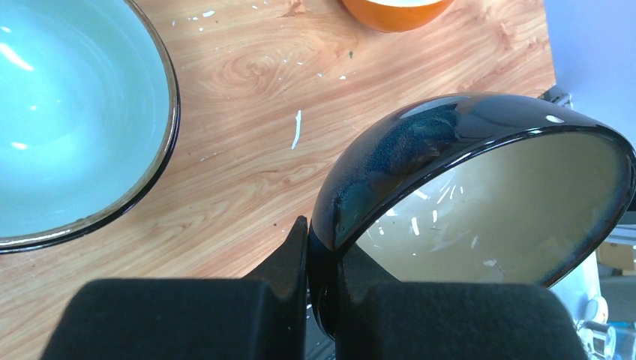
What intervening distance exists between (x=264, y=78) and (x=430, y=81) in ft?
0.693

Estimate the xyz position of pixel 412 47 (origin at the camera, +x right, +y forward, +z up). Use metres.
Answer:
(0.099, 0.357, 0.150)

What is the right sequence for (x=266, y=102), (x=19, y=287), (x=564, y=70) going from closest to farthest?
(x=19, y=287) < (x=266, y=102) < (x=564, y=70)

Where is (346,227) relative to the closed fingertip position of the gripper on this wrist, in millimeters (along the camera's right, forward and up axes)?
(7, -61, 6)

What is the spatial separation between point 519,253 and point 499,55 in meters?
0.417

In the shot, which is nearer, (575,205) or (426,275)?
(575,205)

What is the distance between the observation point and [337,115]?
30.0 centimetres

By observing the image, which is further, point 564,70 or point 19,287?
point 564,70

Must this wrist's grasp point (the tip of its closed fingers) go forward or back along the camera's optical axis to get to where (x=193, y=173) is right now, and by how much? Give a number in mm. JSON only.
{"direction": "forward", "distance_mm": 78}

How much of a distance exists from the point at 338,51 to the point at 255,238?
7.23 inches

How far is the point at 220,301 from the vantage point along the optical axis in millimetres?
33

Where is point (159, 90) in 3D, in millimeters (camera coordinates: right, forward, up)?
(-77, 150, 43)

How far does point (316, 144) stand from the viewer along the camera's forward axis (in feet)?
0.941

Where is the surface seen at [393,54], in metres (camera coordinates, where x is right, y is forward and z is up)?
(0.073, 0.339, 0.135)

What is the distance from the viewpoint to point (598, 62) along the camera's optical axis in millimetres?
568

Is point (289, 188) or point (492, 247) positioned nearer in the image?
point (492, 247)

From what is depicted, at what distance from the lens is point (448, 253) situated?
0.158 m

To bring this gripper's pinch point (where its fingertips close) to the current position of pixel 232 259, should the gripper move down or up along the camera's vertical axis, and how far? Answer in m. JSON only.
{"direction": "down", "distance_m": 0.040}

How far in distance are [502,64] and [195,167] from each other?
459mm

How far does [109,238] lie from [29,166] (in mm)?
69

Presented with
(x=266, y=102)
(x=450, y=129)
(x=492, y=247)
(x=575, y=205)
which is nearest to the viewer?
(x=450, y=129)

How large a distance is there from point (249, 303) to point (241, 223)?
224 mm

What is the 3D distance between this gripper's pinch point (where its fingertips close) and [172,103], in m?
0.090

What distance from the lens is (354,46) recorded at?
0.309 meters

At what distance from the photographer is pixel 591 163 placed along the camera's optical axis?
11.4 cm

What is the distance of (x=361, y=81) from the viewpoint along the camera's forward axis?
31.5 centimetres

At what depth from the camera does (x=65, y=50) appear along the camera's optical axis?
14.9 centimetres
